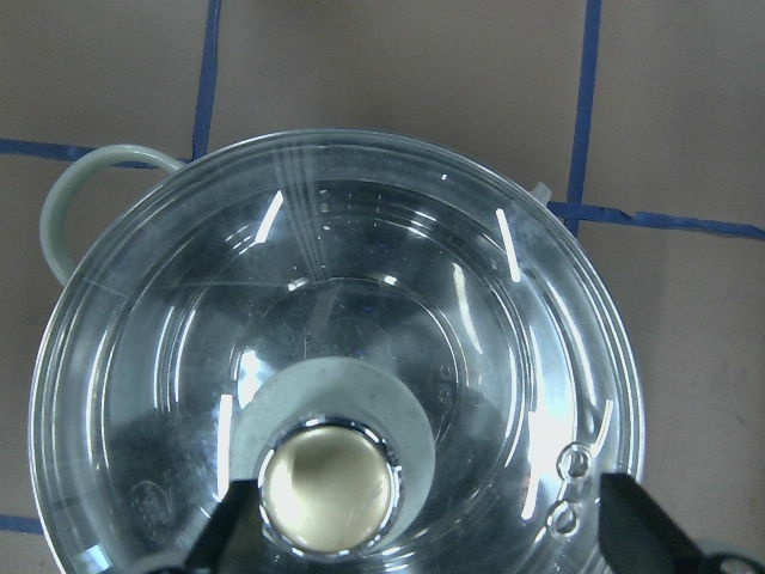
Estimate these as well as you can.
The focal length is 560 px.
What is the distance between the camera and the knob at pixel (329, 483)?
Approx. 6.3 in
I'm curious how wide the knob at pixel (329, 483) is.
Approx. 1.5 in
